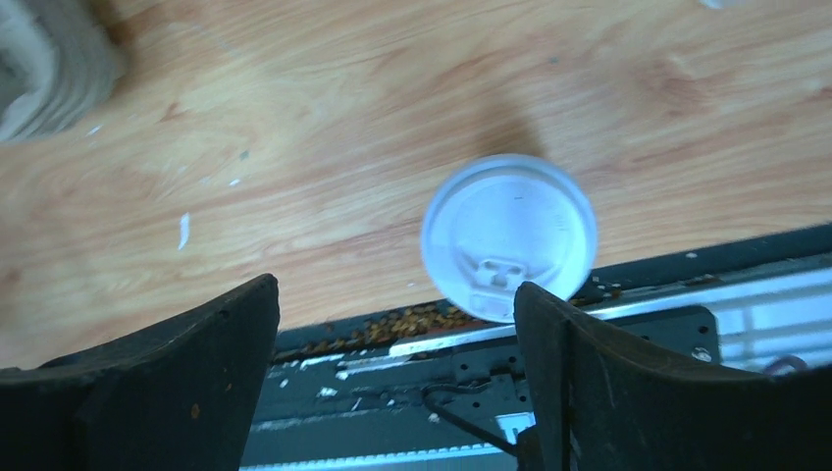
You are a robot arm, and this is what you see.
**From fingertips to the beige pulp tray at (62,68), what's the distance? Give it in centimetres.**
25.0 cm.

**Which direction and how far sideways to align the fingertips with the white lid at (509,231)? Give it in centimetres.**
Right by 5.4 cm.

**Distance from the jaw tips to the white lid at (509,231) along the approach axis? Give it in centimetres.**
5.3 cm.

